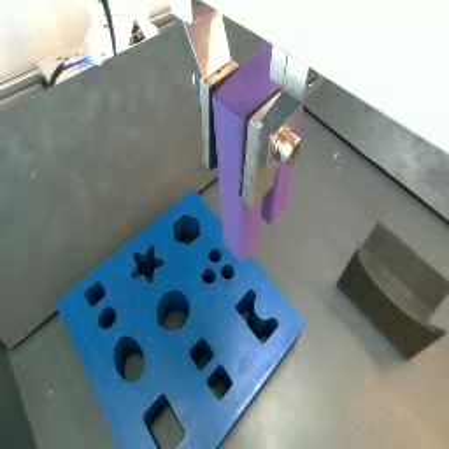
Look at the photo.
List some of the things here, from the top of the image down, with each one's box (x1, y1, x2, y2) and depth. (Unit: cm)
blue shape sorter board: [58, 193, 303, 449]; 34.3 cm
dark gray curved block: [337, 223, 449, 360]; 42.4 cm

